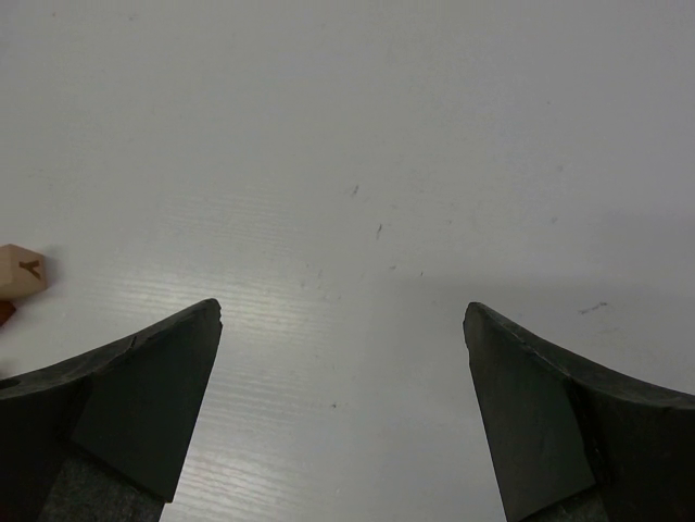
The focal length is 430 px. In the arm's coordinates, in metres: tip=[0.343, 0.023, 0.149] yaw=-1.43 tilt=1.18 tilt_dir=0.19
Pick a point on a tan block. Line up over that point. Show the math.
Tan block: at (20, 272)
Spot straight below the gripper: (375, 349)
Gap right in the picture ≈ -0.251 m
Gap up in the picture ≈ 0.053 m
Picture right, in the arm's axes = (cos(yaw), sin(yaw)) = (cos(-1.43), sin(-1.43)) = (0.140, -0.990)
Picture up, in the arm's axes = (-sin(yaw), cos(yaw)) = (0.990, 0.140)
Move = gap right × picture right + gap up × picture up = -0.251 × (0.140, -0.990) + 0.053 × (0.990, 0.140) = (0.017, 0.256) m
New position = tip + move = (0.343, 0.023) + (0.017, 0.256) = (0.360, 0.279) m
Length of the move = √(0.017² + 0.256²) = 0.257 m
Lined up already (within 0.02 m)? 0.257 ≥ 0.02, so no
